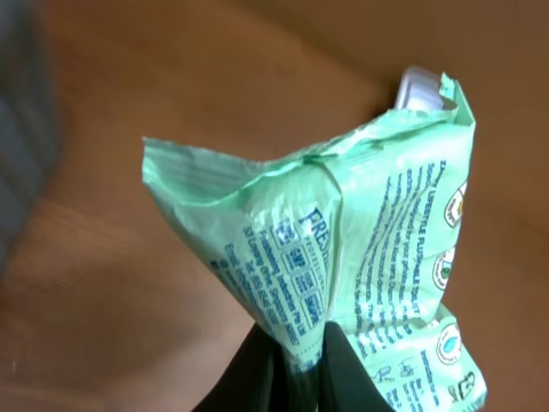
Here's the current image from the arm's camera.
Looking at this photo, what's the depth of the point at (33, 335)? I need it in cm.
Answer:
Roughly 38.3cm.
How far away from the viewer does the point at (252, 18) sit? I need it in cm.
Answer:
Somewhere near 59.2cm.
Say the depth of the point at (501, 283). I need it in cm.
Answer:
It's about 58.1cm away.
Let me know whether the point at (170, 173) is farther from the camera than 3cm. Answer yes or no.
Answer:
yes
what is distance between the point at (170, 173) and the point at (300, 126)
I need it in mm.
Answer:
Roughly 503mm in a straight line.
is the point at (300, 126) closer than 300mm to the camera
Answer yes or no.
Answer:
no
